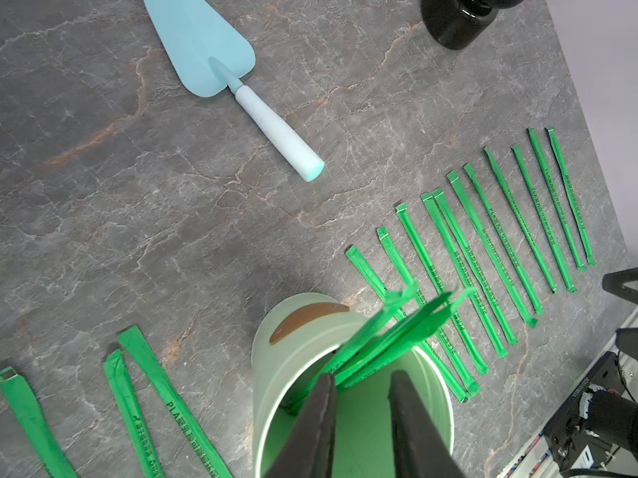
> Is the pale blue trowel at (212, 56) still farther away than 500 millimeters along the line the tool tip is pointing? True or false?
False.
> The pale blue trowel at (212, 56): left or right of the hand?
Left, that's it.
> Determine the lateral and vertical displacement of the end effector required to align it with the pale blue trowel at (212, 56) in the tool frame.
It's 137 millimeters left and 114 millimeters up.
